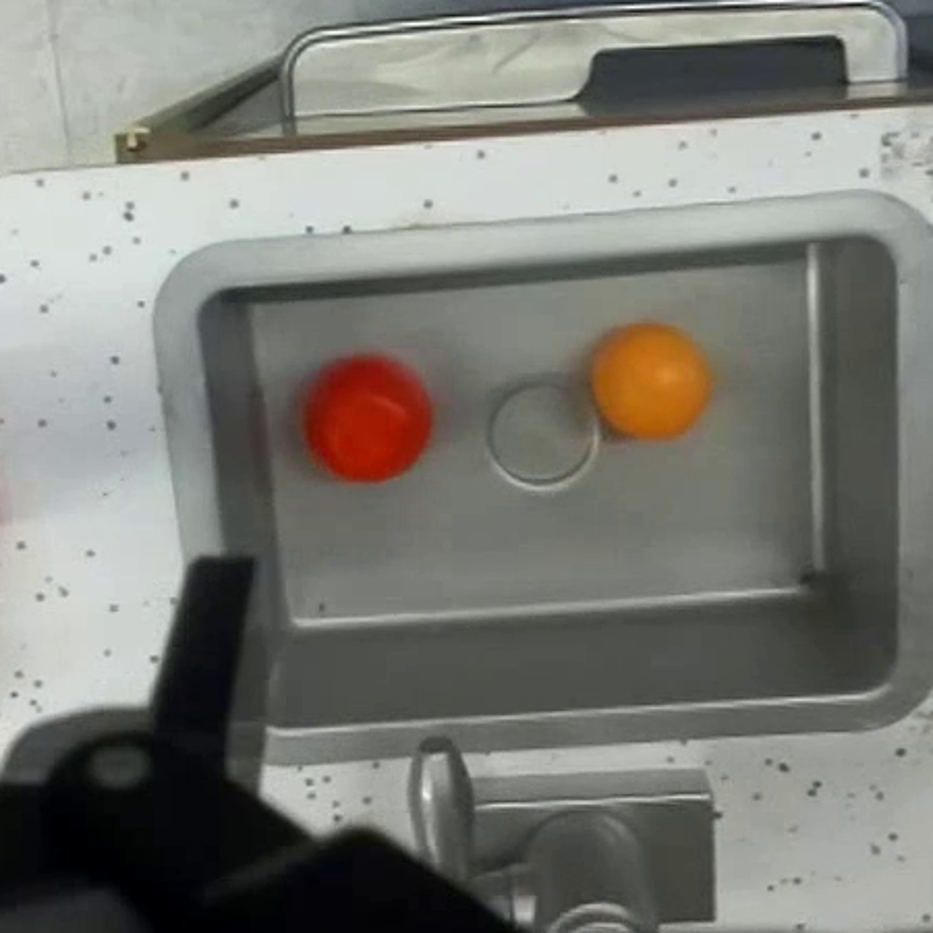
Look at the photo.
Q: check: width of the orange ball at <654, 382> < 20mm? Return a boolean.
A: false
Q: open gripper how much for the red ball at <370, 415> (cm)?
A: 4.7
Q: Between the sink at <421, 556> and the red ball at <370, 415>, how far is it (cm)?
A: 7.1
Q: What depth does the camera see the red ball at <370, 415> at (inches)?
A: 21.0
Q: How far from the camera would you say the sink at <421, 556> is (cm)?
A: 57.8
